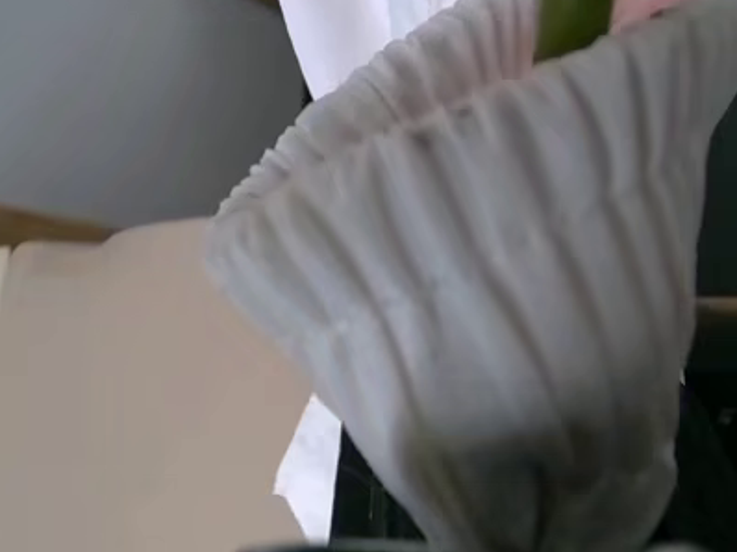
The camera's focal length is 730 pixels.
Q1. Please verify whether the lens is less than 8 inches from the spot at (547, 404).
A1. yes

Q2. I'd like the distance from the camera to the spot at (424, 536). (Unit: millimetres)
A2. approx. 85 millimetres

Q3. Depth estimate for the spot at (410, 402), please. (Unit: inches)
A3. approx. 3.4 inches

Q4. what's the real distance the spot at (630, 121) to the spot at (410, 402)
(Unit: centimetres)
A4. approx. 4.2 centimetres

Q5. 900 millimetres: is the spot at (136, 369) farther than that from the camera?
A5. no

